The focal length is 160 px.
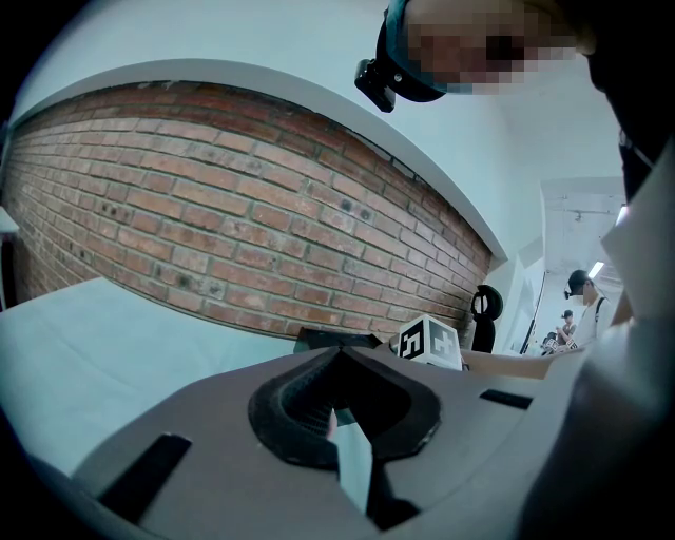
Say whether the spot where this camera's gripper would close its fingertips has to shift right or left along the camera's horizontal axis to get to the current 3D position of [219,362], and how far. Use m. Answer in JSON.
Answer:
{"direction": "left", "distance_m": 0.242}

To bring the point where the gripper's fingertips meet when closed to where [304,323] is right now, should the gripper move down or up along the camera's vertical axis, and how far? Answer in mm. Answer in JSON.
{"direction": "down", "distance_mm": 114}

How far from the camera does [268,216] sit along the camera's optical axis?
393 mm

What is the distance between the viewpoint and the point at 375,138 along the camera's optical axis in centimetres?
39.3

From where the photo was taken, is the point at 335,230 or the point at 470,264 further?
the point at 470,264

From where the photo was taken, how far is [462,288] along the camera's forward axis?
75.4cm

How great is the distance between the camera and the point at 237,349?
12.09 inches

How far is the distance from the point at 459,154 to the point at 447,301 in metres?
0.668

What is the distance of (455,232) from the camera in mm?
665

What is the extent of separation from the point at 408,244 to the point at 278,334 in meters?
0.547

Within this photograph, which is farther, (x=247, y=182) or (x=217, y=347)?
(x=247, y=182)

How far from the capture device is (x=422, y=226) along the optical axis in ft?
1.910

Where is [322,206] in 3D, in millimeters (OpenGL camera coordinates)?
(-44, 181, -439)

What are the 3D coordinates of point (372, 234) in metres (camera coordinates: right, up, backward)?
(0.116, 0.112, -0.509)

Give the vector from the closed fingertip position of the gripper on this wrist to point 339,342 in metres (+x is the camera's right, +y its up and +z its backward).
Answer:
(-0.004, -0.138, -0.282)

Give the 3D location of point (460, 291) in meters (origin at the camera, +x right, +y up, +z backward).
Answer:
(0.681, -0.127, -0.750)

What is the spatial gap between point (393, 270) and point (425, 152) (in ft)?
1.321

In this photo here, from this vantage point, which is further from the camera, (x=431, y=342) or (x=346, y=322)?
(x=346, y=322)

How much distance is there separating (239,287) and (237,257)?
80 mm

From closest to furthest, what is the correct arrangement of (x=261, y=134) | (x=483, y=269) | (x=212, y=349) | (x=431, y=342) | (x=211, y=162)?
(x=431, y=342), (x=212, y=349), (x=211, y=162), (x=261, y=134), (x=483, y=269)

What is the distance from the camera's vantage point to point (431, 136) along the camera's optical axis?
37.7 centimetres

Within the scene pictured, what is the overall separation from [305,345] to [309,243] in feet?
0.888

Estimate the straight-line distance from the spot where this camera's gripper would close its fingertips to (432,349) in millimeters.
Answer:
117

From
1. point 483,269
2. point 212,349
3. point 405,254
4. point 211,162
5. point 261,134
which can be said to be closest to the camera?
point 212,349

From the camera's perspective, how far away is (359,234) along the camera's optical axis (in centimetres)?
49.2

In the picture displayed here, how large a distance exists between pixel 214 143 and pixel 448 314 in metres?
1.189

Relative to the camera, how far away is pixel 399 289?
1.907ft
